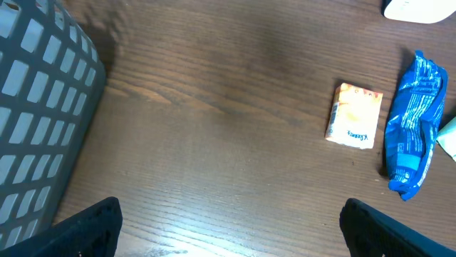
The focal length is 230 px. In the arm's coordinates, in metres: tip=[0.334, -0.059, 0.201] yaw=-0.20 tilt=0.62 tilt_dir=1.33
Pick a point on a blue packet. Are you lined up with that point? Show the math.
Blue packet: at (417, 110)
Going straight down, the gripper lands at: (223, 181)
Gap right in the picture: about 0.252 m
Gap up in the picture: about 0.096 m
Picture right, in the arm's axes = (cos(yaw), sin(yaw)) = (cos(-0.20), sin(-0.20)) = (0.980, -0.199)
Picture up, in the arm's axes = (-sin(yaw), cos(yaw)) = (0.199, 0.980)
Move = gap right * picture right + gap up * picture up = 0.252 * (0.980, -0.199) + 0.096 * (0.199, 0.980) = (0.266, 0.044) m
Goal = tip + move = (0.334, -0.059) + (0.266, 0.044) = (0.600, -0.015) m
Length of the move = sqrt(0.266^2 + 0.044^2) = 0.270 m
Lined up (within 0.02 m)? 0.270 >= 0.02, so no
